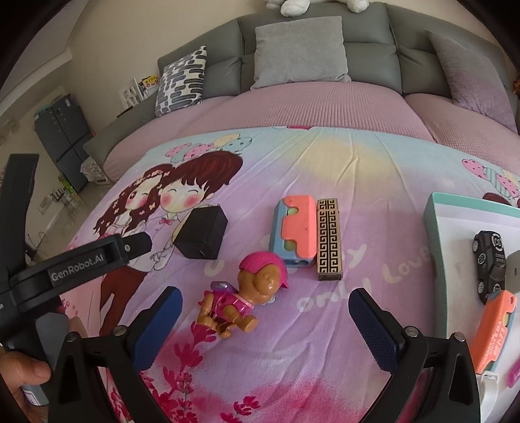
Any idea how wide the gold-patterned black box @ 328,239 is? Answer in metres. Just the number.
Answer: 0.020
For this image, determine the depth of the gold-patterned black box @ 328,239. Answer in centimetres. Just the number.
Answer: 16.3
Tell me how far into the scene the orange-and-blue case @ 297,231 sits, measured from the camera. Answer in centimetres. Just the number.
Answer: 17.1
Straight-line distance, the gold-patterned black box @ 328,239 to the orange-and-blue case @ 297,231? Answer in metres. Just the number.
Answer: 0.028
